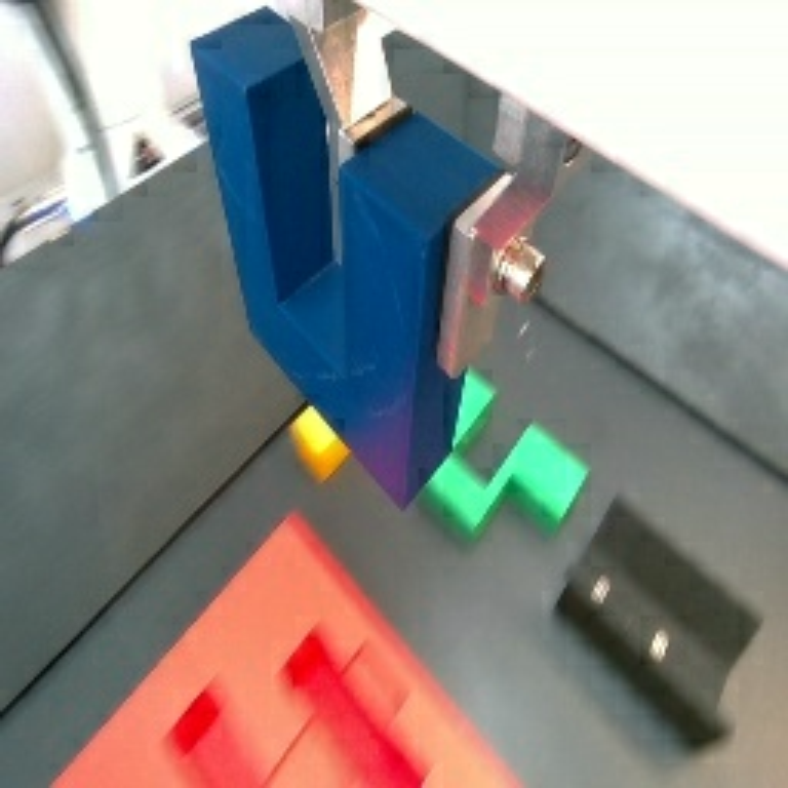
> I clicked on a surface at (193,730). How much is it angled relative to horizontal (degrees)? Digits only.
88
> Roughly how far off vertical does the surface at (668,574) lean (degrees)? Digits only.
39
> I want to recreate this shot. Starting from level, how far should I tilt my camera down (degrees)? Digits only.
51
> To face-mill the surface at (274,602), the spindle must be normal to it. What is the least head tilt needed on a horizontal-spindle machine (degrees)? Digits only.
89
